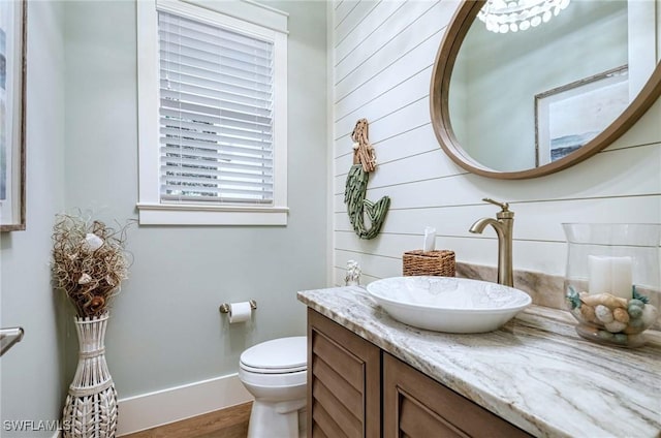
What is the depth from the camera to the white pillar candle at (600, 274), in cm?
71.3
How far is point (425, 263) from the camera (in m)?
1.17
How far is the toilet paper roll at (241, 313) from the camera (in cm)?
188.0
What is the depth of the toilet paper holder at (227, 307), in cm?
191.8
